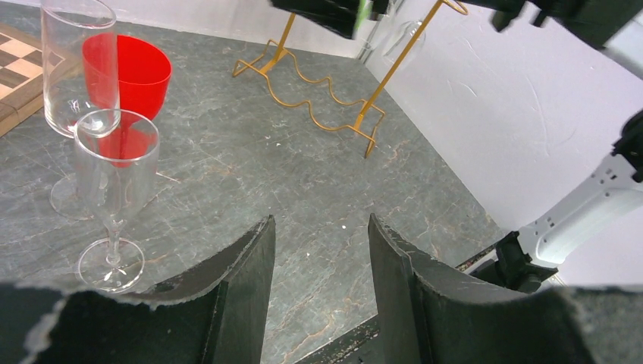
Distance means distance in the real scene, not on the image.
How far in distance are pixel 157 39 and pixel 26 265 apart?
19.88 inches

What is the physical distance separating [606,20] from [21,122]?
636 millimetres

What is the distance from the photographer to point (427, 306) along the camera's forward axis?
65 millimetres

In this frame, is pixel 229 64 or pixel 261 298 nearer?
pixel 261 298

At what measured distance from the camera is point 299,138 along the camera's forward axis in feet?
2.22

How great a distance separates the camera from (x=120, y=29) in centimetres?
62.9

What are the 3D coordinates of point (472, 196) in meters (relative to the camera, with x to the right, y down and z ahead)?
(0.381, 0.035, 0.860)

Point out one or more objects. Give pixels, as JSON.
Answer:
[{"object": "red wine glass", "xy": [125, 68]}]

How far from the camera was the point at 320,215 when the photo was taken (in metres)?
0.57

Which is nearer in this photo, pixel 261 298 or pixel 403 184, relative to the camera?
pixel 261 298

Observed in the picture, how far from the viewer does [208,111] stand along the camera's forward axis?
1.968 feet

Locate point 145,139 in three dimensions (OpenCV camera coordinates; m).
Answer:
(-0.144, -0.035, 0.260)

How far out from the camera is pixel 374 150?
0.78m

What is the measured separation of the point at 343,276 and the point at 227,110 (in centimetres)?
37.5

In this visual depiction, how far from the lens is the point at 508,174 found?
0.84m

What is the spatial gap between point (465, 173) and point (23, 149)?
91.4 cm

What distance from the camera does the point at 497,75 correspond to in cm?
83.3

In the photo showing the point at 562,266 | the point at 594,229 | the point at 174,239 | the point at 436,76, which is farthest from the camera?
the point at 436,76
